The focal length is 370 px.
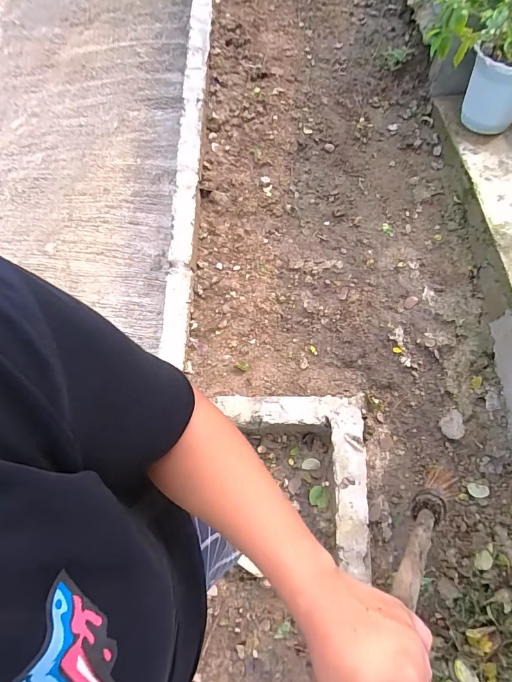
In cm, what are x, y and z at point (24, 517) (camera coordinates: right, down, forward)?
(-9.1, 7.0, 15.4)

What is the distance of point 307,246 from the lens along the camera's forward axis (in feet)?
4.833

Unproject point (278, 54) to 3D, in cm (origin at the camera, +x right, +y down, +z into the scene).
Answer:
(11.1, -130.0, 169.9)

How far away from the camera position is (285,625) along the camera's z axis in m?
1.100

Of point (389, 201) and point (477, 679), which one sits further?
point (389, 201)

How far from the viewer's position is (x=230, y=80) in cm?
169.9

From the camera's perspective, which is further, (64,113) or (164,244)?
(64,113)

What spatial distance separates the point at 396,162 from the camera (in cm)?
154.0

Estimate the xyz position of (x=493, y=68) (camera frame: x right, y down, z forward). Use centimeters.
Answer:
(82.7, -94.0, 122.5)

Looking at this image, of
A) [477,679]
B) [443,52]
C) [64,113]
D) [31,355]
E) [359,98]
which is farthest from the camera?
[64,113]

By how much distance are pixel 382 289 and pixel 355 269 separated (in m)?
0.129

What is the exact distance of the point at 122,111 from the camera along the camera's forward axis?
6.184ft

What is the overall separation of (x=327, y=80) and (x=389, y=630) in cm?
198.1

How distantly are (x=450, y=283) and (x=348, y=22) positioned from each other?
4.646 ft

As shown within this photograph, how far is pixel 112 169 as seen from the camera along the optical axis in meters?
1.819

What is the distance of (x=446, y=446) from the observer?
1.136 m

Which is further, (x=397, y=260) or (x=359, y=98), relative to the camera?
(x=359, y=98)

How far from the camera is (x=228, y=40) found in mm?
1675

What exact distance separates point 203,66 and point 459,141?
1.089 metres

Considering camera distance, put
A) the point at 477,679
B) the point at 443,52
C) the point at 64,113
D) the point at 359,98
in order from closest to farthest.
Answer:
the point at 477,679
the point at 443,52
the point at 359,98
the point at 64,113

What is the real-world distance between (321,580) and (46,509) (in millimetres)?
232

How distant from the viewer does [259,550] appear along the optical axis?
1.019ft

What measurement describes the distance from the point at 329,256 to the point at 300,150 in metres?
0.516
